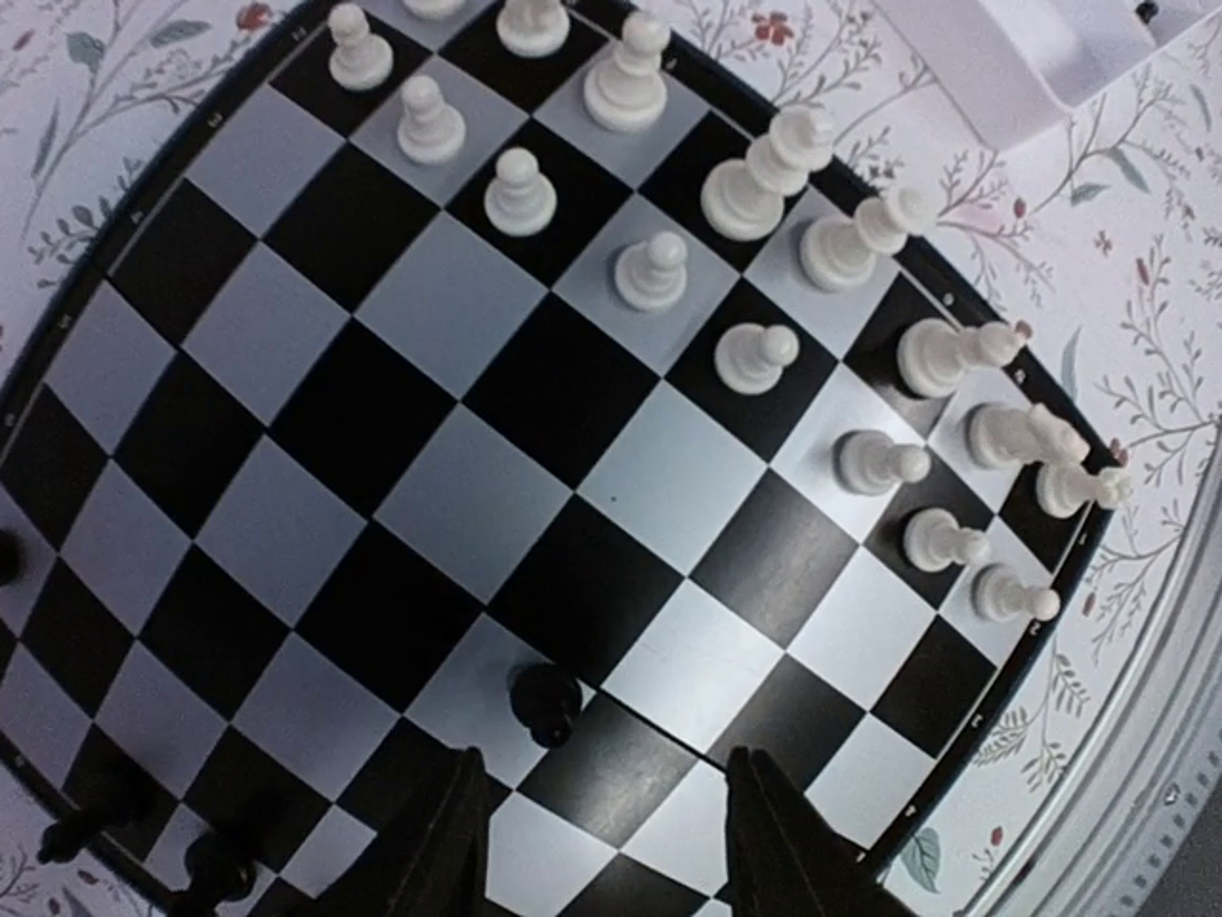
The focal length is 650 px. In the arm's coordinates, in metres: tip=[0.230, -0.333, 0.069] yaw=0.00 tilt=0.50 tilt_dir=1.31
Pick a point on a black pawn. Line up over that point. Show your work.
Black pawn: pixel (545, 696)
Going straight down, the gripper lands at: (582, 695)
Error right in the image ≈ -0.008 m
Error up in the image ≈ 0.001 m
Image right, in the arm's axes = (cos(yaw), sin(yaw)) = (cos(0.00), sin(0.00)) = (1.000, 0.000)
Image up, in the arm's axes = (-sin(yaw), cos(yaw)) = (0.000, 1.000)
Move = error right * image right + error up * image up = -0.008 * (1.000, 0.000) + 0.001 * (0.000, 1.000) = (-0.008, 0.001) m
Goal = tip + move = (0.230, -0.333) + (-0.008, 0.001) = (0.222, -0.332) m
Length of the move = sqrt((-0.008)^2 + 0.001^2) = 0.008 m
Lined up already (within 0.02 m)? 0.008 < 0.02, so yes
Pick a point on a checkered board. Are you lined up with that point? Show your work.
Checkered board: pixel (354, 453)
Going straight down, the gripper lands at: (582, 695)
Error right in the image ≈ -0.049 m
Error up in the image ≈ 0.052 m
Image right, in the arm's axes = (cos(yaw), sin(yaw)) = (cos(0.00), sin(0.00)) = (1.000, 0.000)
Image up, in the arm's axes = (-sin(yaw), cos(yaw)) = (0.000, 1.000)
Move = error right * image right + error up * image up = -0.049 * (1.000, 0.000) + 0.052 * (0.000, 1.000) = (-0.049, 0.052) m
Goal = tip + move = (0.230, -0.333) + (-0.049, 0.052) = (0.181, -0.281) m
Length of the move = sqrt((-0.049)^2 + 0.052^2) = 0.071 m
Lined up (within 0.02 m)? 0.071 >= 0.02, so no
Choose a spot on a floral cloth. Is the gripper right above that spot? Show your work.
Floral cloth: pixel (1089, 230)
Going straight down, the gripper lands at: (582, 695)
Error right in the image ≈ 0.184 m
Error up in the image ≈ 0.133 m
Image right, in the arm's axes = (cos(yaw), sin(yaw)) = (cos(0.00), sin(0.00)) = (1.000, 0.000)
Image up, in the arm's axes = (-sin(yaw), cos(yaw)) = (0.000, 1.000)
Move = error right * image right + error up * image up = 0.184 * (1.000, 0.000) + 0.133 * (0.000, 1.000) = (0.184, 0.133) m
Goal = tip + move = (0.230, -0.333) + (0.184, 0.133) = (0.414, -0.200) m
Length of the move = sqrt(0.184^2 + 0.133^2) = 0.227 m
Lined up (within 0.02 m)? 0.227 >= 0.02, so no
